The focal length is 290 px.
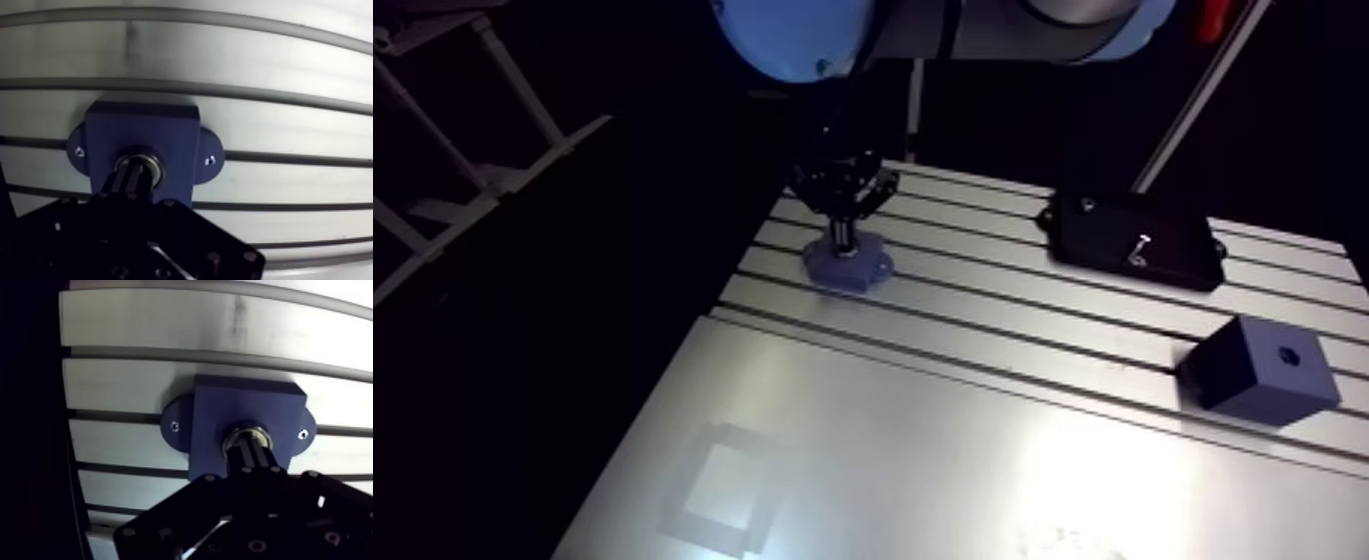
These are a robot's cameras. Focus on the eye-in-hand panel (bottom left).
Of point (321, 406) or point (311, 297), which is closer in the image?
point (311, 297)

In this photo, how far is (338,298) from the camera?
169 millimetres

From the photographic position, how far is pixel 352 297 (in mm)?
166

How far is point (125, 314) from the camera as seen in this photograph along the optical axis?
0.593 feet

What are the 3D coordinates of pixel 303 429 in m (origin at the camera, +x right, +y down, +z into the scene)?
(0.090, 0.008, 0.207)

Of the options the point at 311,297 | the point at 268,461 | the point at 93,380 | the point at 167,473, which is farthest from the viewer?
the point at 167,473

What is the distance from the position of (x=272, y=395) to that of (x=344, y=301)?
3.60 inches

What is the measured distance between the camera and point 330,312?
17.3 cm

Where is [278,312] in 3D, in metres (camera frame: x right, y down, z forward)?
(0.062, -0.072, 0.176)

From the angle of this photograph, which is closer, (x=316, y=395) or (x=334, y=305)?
(x=334, y=305)

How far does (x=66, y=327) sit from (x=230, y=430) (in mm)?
137

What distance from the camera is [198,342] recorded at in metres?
0.188

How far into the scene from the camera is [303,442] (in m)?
0.209

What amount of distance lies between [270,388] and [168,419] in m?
0.075

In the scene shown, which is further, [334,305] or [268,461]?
[334,305]

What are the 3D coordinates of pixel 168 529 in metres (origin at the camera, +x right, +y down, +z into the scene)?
(-0.007, 0.040, 0.100)

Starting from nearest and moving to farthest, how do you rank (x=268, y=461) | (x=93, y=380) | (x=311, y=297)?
(x=268, y=461), (x=311, y=297), (x=93, y=380)

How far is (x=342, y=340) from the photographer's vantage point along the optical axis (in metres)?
0.182

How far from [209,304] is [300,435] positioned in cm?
11.9

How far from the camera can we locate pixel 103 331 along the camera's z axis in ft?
0.610

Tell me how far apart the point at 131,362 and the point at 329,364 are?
0.145 m

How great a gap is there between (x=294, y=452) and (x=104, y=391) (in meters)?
0.153

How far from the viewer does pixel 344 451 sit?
0.738 ft
